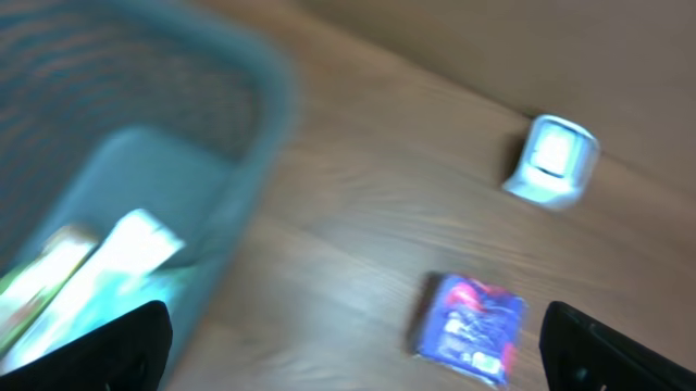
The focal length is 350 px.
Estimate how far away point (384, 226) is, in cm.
56.1
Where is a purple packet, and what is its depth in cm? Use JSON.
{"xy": [472, 322], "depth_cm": 48.3}
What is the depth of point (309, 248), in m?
0.530
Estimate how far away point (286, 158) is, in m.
0.563
